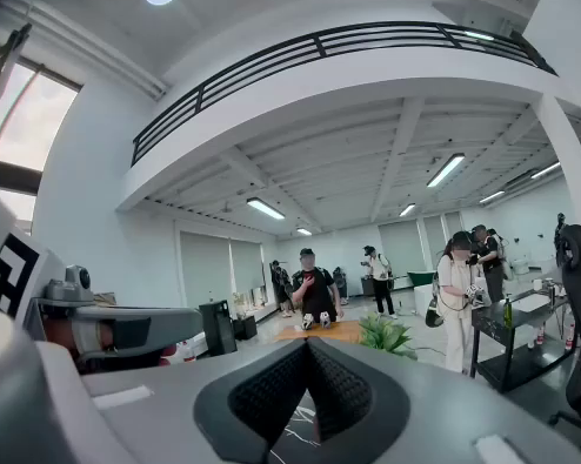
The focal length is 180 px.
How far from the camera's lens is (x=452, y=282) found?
4.152 feet

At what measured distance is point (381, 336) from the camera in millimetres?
395

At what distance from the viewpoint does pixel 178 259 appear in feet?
10.117

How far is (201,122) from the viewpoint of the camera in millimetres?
1518

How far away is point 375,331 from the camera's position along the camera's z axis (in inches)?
16.04

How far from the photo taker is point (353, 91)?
3.649 feet

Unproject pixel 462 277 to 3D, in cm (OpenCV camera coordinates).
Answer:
(164.4, 40.4, 121.2)

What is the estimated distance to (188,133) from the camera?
1.573 m

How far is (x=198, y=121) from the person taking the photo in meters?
1.538

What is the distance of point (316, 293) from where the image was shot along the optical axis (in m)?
2.039
